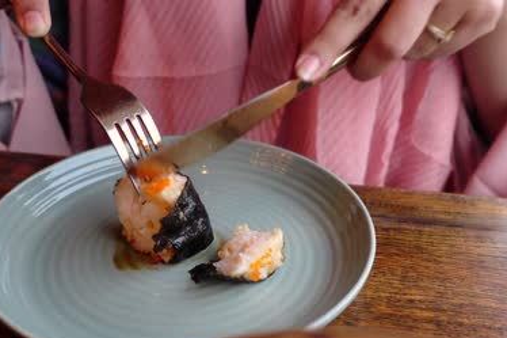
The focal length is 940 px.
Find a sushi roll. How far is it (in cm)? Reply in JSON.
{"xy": [163, 215], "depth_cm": 48.8}
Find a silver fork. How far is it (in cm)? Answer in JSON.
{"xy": [114, 113], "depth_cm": 50.4}
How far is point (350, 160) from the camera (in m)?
0.659
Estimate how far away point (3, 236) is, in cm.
48.1
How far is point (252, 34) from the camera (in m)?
0.662
